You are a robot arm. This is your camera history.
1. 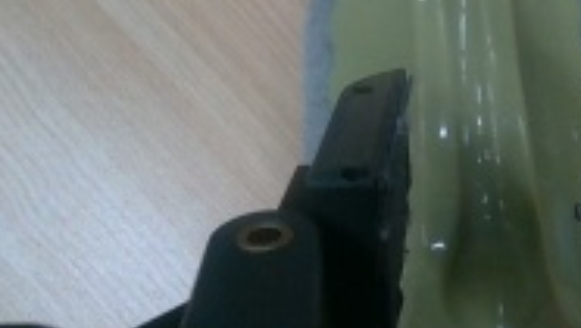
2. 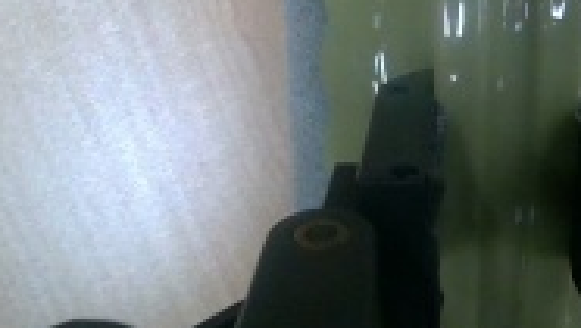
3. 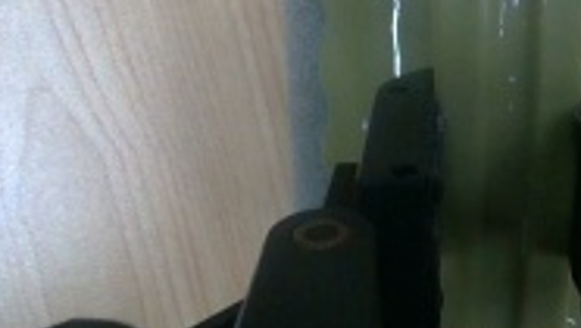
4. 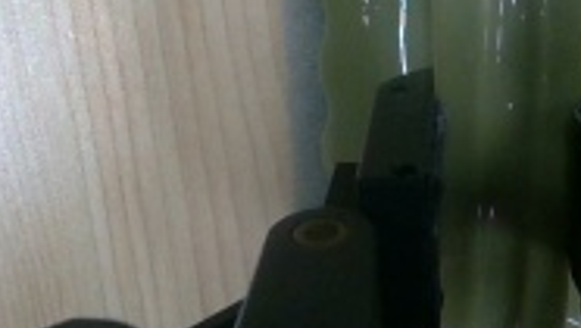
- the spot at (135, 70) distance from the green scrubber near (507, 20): 11 centimeters
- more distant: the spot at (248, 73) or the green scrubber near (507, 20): the spot at (248, 73)
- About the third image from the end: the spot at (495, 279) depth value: 10 centimeters
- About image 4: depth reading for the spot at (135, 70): 18 centimeters
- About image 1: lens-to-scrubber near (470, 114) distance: 14 centimeters
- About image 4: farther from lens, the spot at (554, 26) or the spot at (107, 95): the spot at (107, 95)
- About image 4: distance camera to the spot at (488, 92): 9 centimeters
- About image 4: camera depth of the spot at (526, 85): 9 centimeters
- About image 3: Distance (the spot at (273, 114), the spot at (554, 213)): 11 centimeters
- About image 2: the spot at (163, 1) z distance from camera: 16 centimeters
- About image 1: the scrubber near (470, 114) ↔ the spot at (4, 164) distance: 13 centimeters
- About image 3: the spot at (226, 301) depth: 20 centimeters
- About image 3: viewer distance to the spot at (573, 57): 9 centimeters
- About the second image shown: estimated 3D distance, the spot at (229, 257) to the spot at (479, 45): 10 centimeters
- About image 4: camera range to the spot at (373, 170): 8 centimeters
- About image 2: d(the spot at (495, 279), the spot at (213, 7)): 10 centimeters
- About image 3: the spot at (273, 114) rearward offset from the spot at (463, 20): 11 centimeters
